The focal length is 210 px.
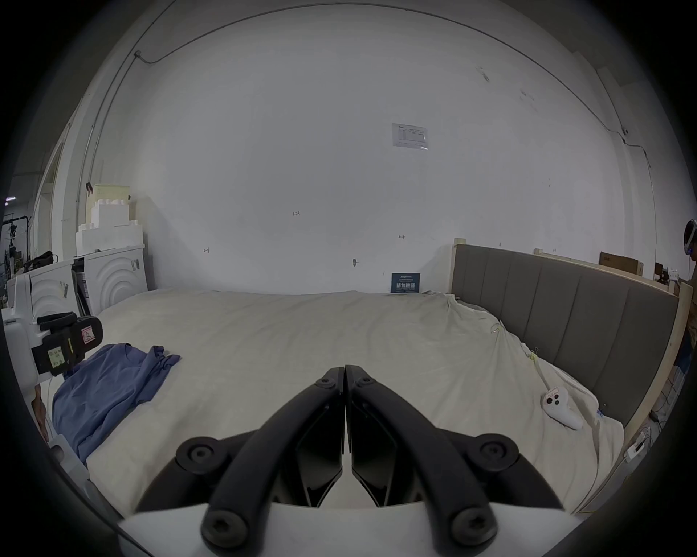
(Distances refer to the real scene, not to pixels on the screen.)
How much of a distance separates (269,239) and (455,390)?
1.153 m

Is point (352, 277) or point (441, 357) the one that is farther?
point (352, 277)

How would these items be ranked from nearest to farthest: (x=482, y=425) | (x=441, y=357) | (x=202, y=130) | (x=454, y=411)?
(x=482, y=425) < (x=454, y=411) < (x=441, y=357) < (x=202, y=130)

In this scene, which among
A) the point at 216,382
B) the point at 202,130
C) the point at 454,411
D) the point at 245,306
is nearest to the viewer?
the point at 454,411

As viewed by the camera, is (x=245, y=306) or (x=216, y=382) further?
(x=245, y=306)

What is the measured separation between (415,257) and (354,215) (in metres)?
0.433

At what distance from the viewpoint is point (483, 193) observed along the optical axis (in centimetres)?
109.2

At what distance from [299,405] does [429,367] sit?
50.5 centimetres

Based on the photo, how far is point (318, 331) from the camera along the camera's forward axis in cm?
69.2

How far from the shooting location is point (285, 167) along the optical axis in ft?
3.477

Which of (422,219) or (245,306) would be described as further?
(422,219)

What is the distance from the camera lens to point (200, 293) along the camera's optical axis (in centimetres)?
103.2

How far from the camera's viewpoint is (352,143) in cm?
103.4

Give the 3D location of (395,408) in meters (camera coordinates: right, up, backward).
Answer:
(0.017, -0.048, -0.065)

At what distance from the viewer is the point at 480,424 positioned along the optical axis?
281 mm

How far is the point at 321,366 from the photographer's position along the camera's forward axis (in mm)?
500

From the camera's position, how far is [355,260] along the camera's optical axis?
46.59 inches

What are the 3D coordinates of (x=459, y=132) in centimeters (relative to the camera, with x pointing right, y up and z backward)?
(72.0, 95.7, -100.0)

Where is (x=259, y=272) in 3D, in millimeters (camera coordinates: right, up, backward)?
(-545, 38, -1189)

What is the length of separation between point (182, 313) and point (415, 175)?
142.7 cm

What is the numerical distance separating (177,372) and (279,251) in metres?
0.885

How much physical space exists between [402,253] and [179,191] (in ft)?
5.235

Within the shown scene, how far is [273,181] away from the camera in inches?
42.40
